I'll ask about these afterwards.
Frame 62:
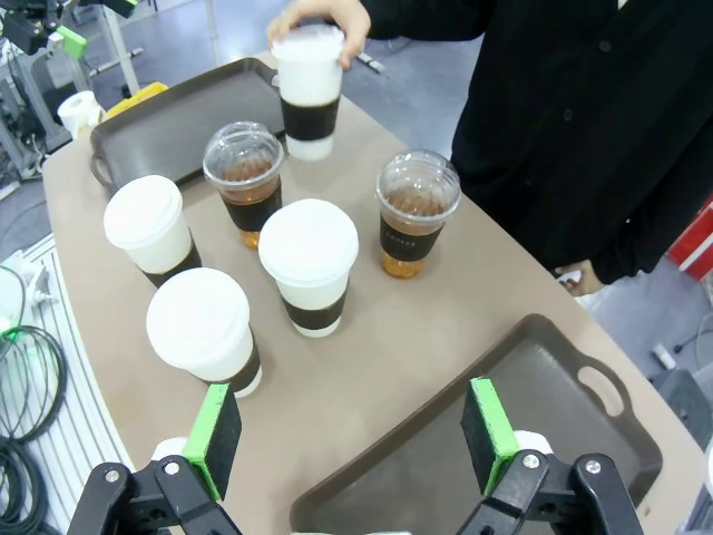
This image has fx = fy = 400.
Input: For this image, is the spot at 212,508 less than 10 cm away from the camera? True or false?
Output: True.
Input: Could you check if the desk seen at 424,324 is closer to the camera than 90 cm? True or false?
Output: True.
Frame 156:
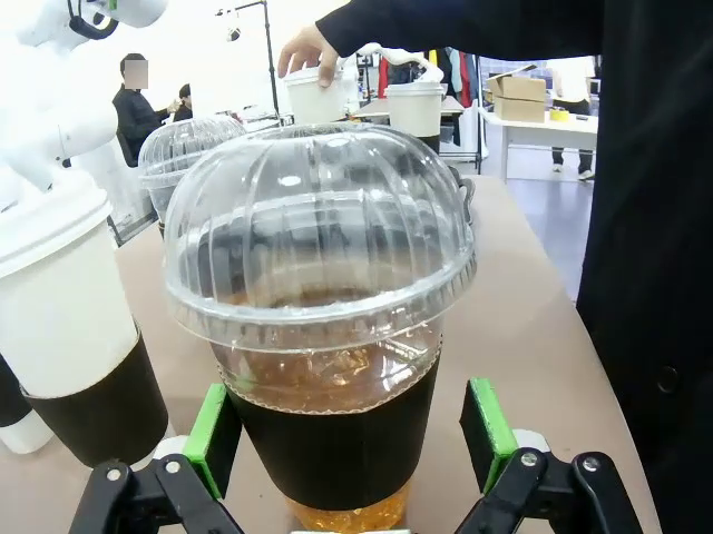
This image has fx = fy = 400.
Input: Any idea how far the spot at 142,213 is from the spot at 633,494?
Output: 386.1 cm.
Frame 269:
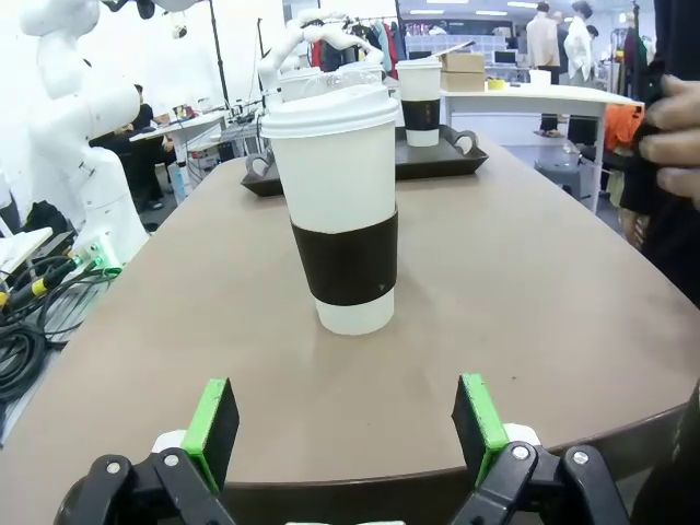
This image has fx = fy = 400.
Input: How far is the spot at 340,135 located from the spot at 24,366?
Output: 64.4 cm.
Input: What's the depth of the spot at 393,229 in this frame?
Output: 26.4 cm.
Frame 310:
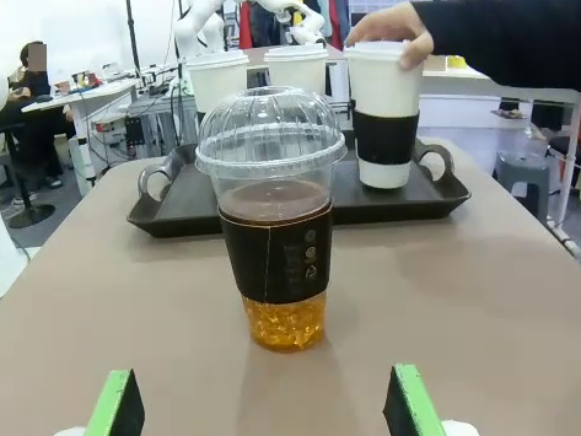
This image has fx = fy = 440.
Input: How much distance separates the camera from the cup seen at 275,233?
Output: 25.6 cm.
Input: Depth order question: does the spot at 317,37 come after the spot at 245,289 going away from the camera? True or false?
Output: True.
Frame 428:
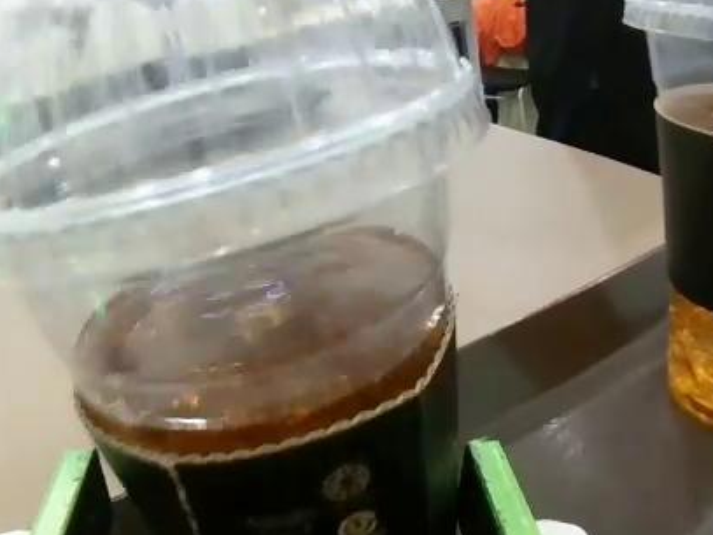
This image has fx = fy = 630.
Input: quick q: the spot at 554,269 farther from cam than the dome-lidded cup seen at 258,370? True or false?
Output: True.
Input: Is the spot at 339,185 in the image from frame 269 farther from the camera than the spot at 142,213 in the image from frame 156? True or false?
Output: False.
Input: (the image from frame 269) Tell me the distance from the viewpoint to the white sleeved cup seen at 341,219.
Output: 23.8 cm.
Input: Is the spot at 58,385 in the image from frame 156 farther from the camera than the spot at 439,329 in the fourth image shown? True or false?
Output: False.
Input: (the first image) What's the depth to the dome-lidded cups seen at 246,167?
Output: 41.0 cm.
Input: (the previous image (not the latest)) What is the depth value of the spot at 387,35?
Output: 48.2 cm.
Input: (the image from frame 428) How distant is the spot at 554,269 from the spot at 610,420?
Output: 12.4 cm.
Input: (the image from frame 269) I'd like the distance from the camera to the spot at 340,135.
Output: 20.6 cm.
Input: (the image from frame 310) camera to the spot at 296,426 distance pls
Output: 25.0 cm.
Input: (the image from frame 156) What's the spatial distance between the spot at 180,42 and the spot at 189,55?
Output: 14.2 cm.
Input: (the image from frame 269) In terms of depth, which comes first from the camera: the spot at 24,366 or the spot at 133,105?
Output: The spot at 24,366.
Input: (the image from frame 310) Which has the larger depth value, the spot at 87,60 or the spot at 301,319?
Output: The spot at 87,60.
